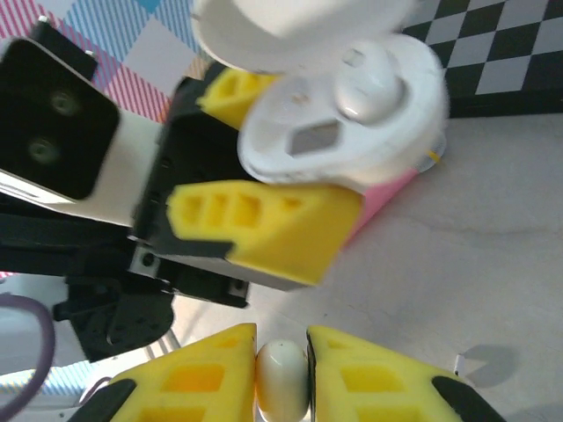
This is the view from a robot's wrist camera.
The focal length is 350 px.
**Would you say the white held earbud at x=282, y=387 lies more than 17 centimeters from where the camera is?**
no

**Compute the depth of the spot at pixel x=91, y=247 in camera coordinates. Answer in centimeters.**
roughly 20.4 centimeters

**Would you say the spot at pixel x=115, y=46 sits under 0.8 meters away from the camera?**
yes

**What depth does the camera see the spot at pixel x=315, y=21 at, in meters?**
roughly 0.093 meters

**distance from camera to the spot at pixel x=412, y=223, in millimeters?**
roughly 388 millimeters

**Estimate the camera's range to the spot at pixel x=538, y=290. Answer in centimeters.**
roughly 29.1 centimeters

